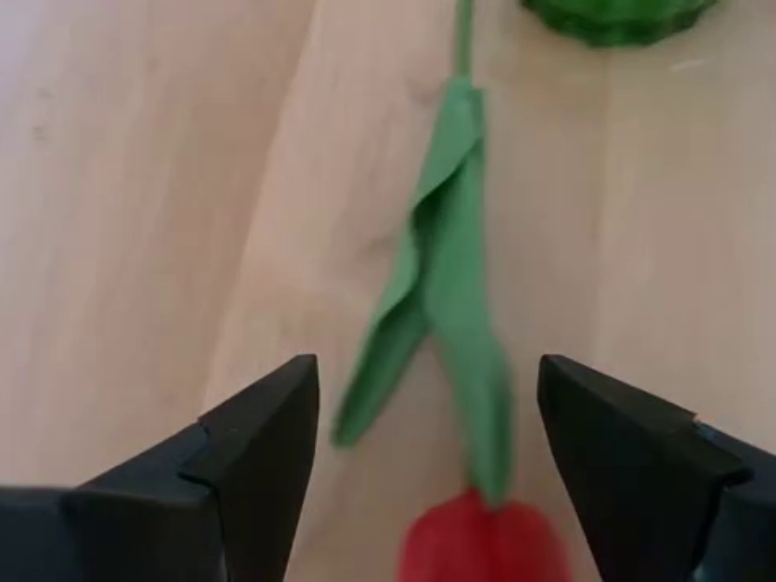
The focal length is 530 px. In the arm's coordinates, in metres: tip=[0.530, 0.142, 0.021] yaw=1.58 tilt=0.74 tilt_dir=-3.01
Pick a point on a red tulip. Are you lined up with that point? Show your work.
Red tulip: at (471, 542)
Spot straight below the gripper: (434, 400)
Offset right in the image ≈ 0.006 m
Offset up in the image ≈ -0.030 m
Image right, in the arm's axes = (cos(yaw), sin(yaw)) = (cos(1.58), sin(1.58)) = (-0.009, 1.000)
Image up, in the arm's axes = (-sin(yaw), cos(yaw)) = (-1.000, -0.009)
Move = offset right × image right + offset up × image up = 0.006 × (-0.009, 1.000) + (-0.030) × (-1.000, -0.009) = (0.030, 0.006) m
Goal = tip + move = (0.530, 0.142) + (0.030, 0.006) = (0.560, 0.148) m
Length of the move = √(0.030² + 0.006²) = 0.031 m
Lined up (within 0.02 m)? 0.031 ≥ 0.02, so no
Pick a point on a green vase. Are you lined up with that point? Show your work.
Green vase: at (611, 23)
Spot straight below the gripper: (434, 400)
Offset right in the image ≈ 0.052 m
Offset up in the image ≈ 0.100 m
Image right, in the arm's axes = (cos(yaw), sin(yaw)) = (cos(1.58), sin(1.58)) = (-0.009, 1.000)
Image up, in the arm's axes = (-sin(yaw), cos(yaw)) = (-1.000, -0.009)
Move = offset right × image right + offset up × image up = 0.052 × (-0.009, 1.000) + 0.100 × (-1.000, -0.009) = (-0.100, 0.051) m
Goal = tip + move = (0.530, 0.142) + (-0.100, 0.051) = (0.430, 0.193) m
Length of the move = √((-0.100)² + 0.051²) = 0.112 m
Lined up (within 0.02 m)? 0.112 ≥ 0.02, so no
